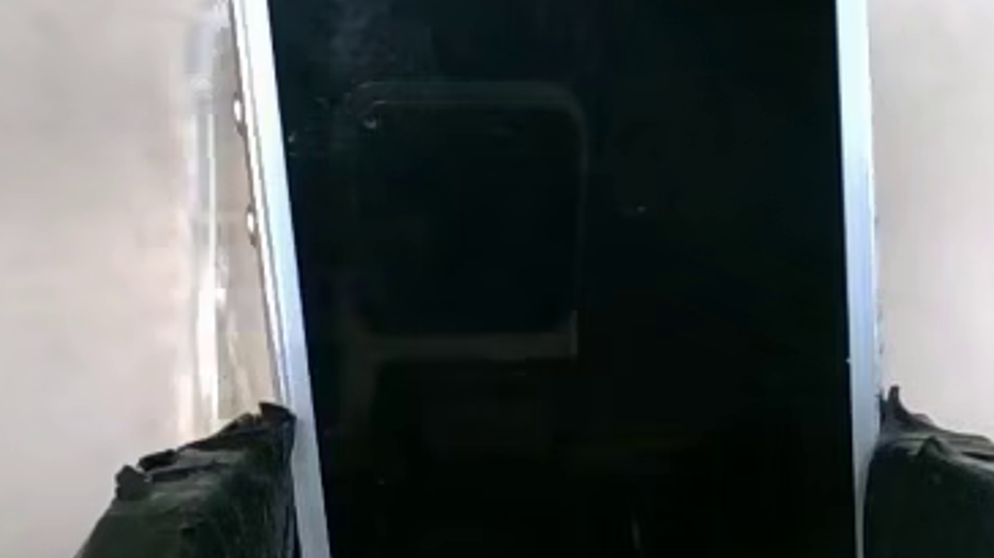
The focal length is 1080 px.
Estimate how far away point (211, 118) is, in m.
0.134
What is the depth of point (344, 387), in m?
0.094
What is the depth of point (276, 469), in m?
0.090
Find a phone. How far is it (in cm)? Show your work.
Location: (565, 376)
Opposite edges: (277, 383), (875, 340)
Size in pixels = √((875 − 277)² + (383 − 340)²) = 600 px
Physical size ≈ 5.3 cm
Depth = focal length × physical size / size in pixels = 1080 × 5.3 / 600 = 9.5 cm
